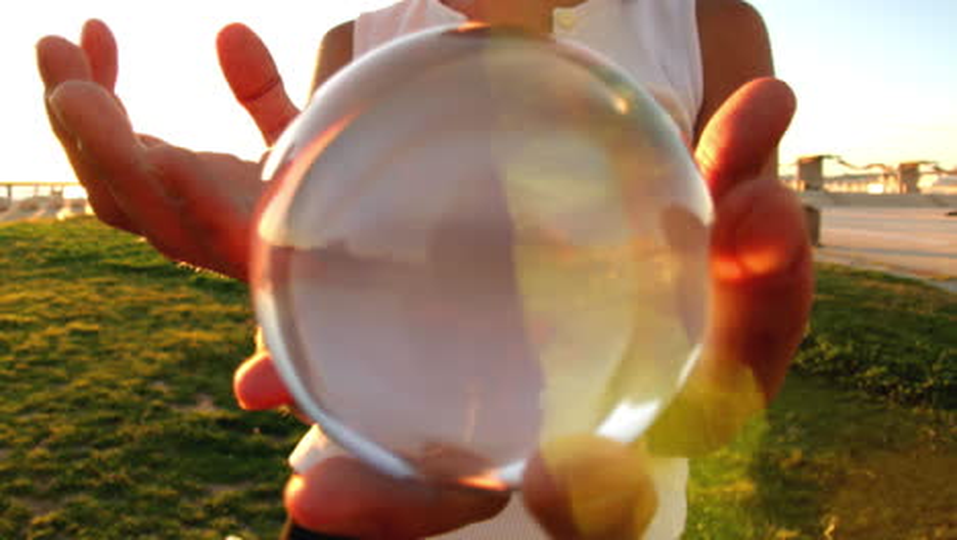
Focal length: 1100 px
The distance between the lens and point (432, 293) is 23 cm.
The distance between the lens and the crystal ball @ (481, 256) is 22 cm.
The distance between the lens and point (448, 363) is 23 cm.
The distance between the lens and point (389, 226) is 22 cm.
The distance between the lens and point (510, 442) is 23 cm.
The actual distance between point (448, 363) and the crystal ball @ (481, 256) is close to 2 cm.
